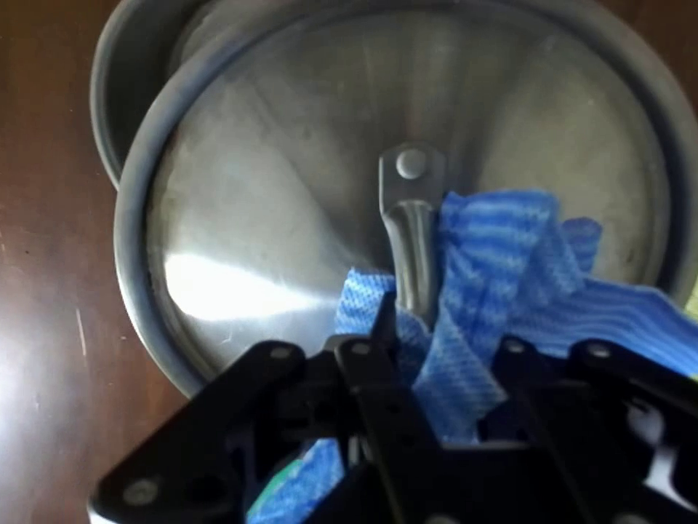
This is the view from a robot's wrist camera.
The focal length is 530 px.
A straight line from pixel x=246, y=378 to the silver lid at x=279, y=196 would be 76 millimetres long.
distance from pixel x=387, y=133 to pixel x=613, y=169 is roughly 71 millimetres
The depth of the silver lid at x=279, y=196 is 173 millimetres.
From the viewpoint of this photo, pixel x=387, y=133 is 160 millimetres away.
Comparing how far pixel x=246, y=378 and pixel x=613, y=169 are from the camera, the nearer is pixel x=246, y=378.
